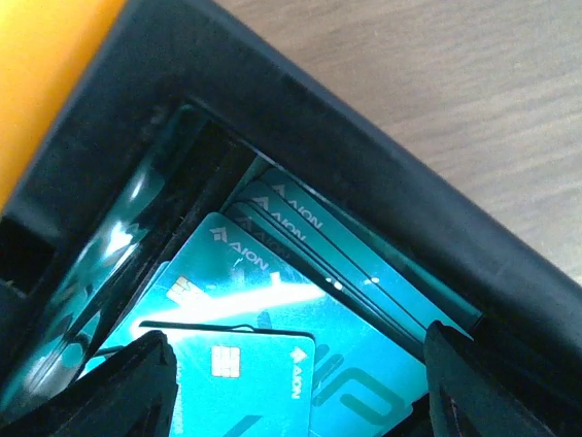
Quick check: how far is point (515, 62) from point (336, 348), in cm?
10.1 cm
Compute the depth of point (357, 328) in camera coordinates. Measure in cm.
12.7 cm
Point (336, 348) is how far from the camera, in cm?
12.8 cm
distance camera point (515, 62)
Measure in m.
0.114 m
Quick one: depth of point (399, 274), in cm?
12.1 cm
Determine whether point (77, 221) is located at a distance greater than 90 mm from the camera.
no
